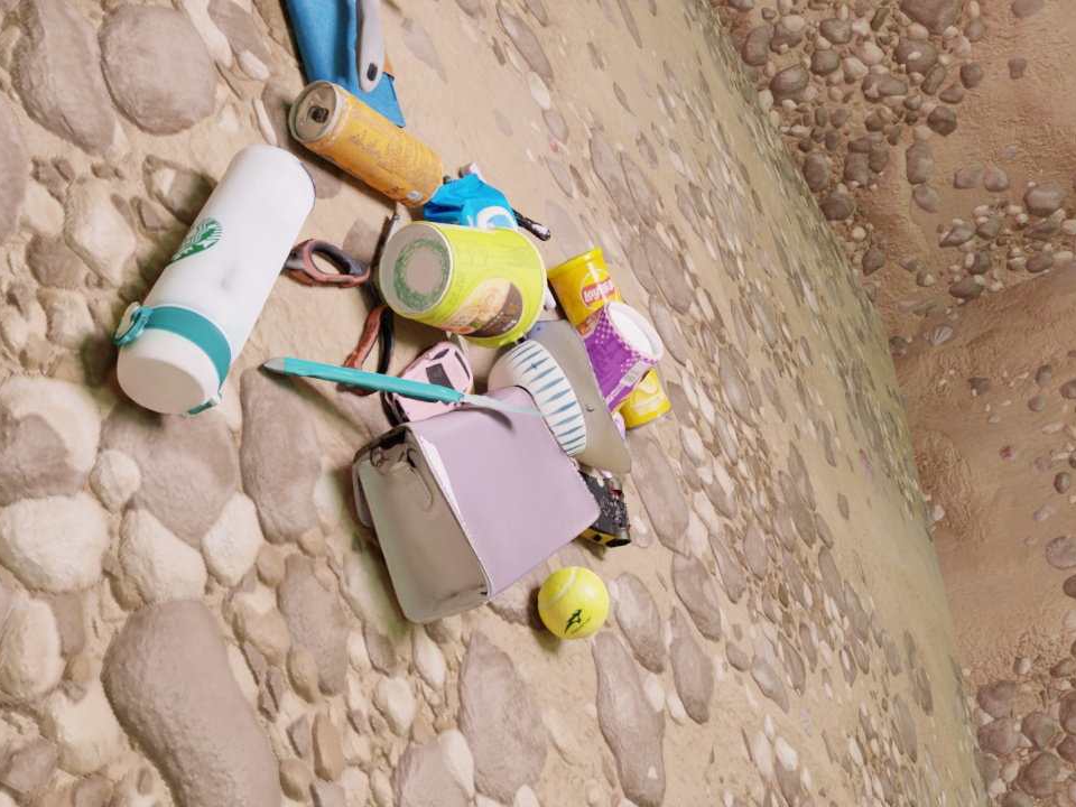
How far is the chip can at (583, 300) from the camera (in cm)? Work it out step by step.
Opposite edges: (570, 258), (645, 424)
Physical span across the line of sight ≈ 21.6 cm
Span in pixels = √((645 − 570)² + (424 − 258)²) = 182 px
Focal length ≈ 1030 px
Depth = focal length × physical span / span in pixels = 1030 × 21.6 / 182 = 122.2 cm
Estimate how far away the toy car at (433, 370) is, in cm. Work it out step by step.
Opposite edges: (394, 417), (466, 357)
Physical span across the line of sight ≈ 8.0 cm
Span in pixels = √((466 − 394)² + (417 − 357)²) = 94 px
Depth = focal length × physical span / span in pixels = 1030 × 8.0 / 94 = 87.7 cm
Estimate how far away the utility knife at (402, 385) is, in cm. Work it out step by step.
Opposite edges: (264, 362), (541, 413)
Physical span across the line of sight ≈ 21.2 cm
Span in pixels = √((541 − 264)² + (413 − 362)²) = 282 px
Depth = focal length × physical span / span in pixels = 1030 × 21.2 / 282 = 77.4 cm
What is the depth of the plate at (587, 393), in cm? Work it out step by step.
Opposite edges: (547, 320), (612, 473)
Physical span across the line of sight ≈ 16.5 cm
Span in pixels = √((612 − 547)² + (473 − 320)²) = 166 px
Depth = focal length × physical span / span in pixels = 1030 × 16.5 / 166 = 102.4 cm
